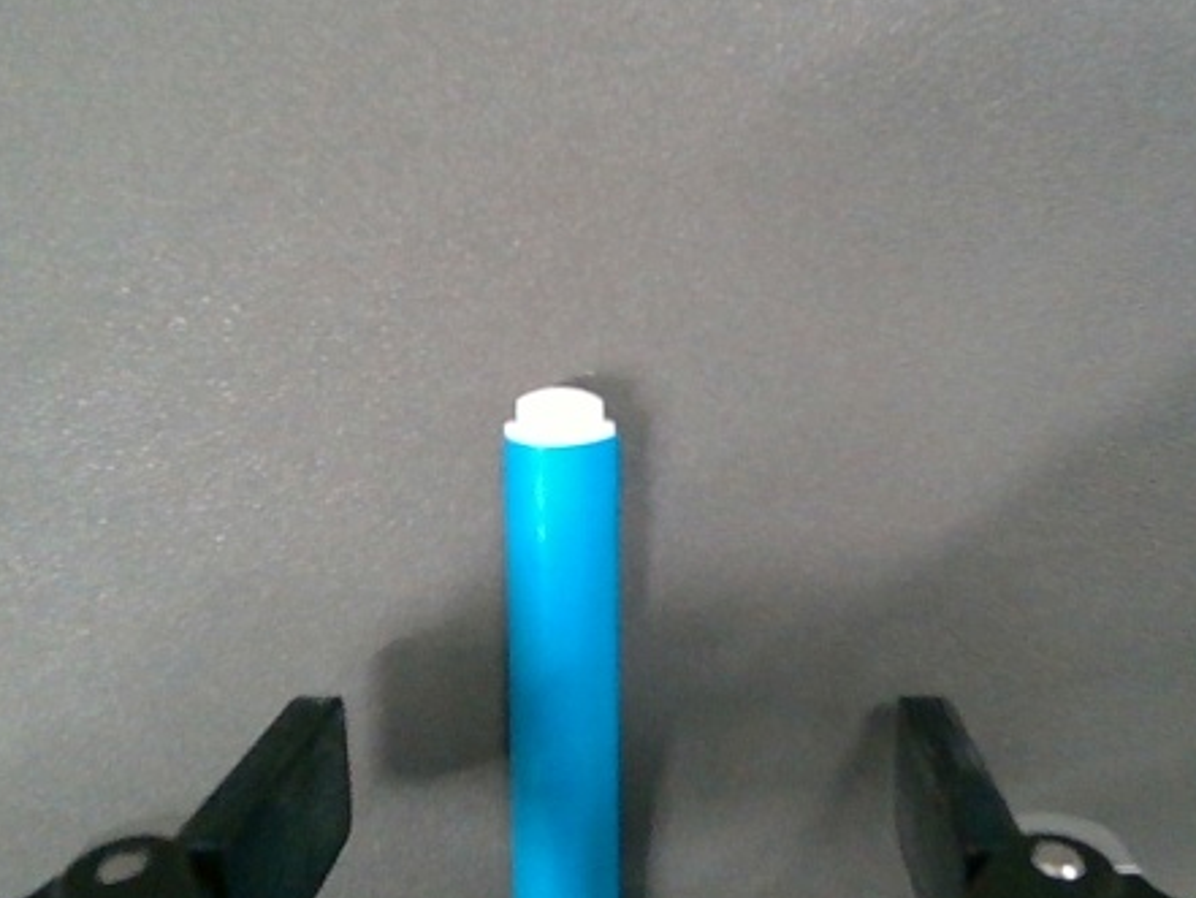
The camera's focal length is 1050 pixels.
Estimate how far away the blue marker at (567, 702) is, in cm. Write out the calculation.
True size ≈ 1.5 cm
Endpoints: (507, 704), (618, 702)
Size in pixels = √((618 − 507)² + (704 − 702)²) = 111 px
Depth = focal length × true size ÷ size in pixels = 1050 × 1.5 ÷ 111 = 14.2 cm
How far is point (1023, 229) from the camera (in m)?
0.146
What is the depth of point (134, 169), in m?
0.150
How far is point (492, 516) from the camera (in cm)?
15.3
